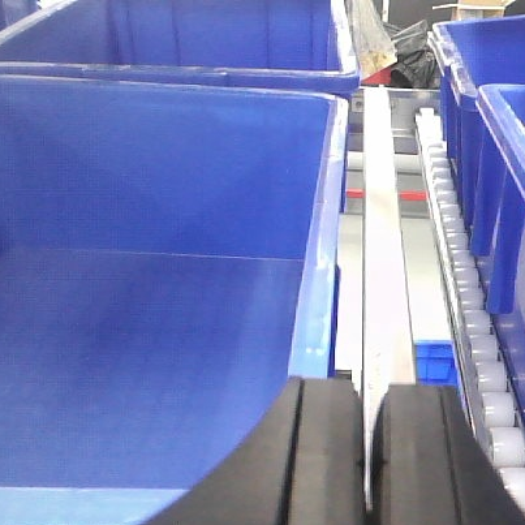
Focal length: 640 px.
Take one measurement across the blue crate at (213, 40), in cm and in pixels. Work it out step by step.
Physical size ≈ 33.7 cm
Opposite edges: (13, 27), (352, 49)
Apparent size = √((352 - 13)² + (49 - 27)²) = 340 px
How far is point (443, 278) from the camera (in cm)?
64.1
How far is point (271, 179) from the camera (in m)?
0.547
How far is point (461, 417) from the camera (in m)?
0.107
